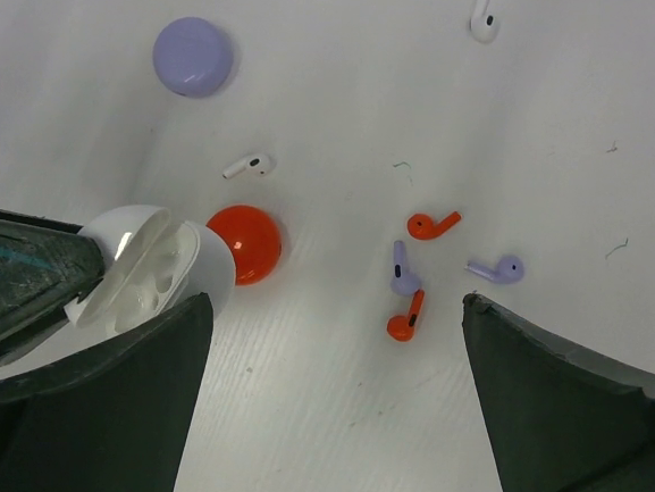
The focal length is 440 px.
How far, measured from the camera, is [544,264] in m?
0.256

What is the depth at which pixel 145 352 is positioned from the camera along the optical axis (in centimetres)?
9.9

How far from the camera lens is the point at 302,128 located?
0.284 metres

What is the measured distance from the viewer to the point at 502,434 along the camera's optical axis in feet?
0.368

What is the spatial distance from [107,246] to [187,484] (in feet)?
0.694

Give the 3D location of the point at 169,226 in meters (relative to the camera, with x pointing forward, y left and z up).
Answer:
(0.140, 0.049, 0.006)

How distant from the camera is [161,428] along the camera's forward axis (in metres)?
0.108

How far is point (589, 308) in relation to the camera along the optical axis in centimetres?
25.1

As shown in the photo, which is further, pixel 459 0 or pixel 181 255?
pixel 459 0

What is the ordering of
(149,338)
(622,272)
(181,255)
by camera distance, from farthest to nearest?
(622,272), (181,255), (149,338)

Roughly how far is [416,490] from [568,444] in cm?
20.8

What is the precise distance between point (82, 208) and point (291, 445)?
20.9cm

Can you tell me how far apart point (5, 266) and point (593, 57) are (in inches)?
12.13

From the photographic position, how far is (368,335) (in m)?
0.269

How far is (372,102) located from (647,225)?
7.01 inches

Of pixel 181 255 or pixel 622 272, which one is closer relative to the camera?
pixel 181 255

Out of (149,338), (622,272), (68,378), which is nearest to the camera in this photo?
(68,378)

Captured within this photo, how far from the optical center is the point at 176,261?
0.138m

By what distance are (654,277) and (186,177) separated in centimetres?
29.1

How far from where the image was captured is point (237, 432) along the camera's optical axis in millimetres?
276

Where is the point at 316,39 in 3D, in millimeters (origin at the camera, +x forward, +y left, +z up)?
(287, 7, 133)

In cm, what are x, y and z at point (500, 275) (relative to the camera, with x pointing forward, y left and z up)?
(25.2, -10.0, -1.7)

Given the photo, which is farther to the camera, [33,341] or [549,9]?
[549,9]
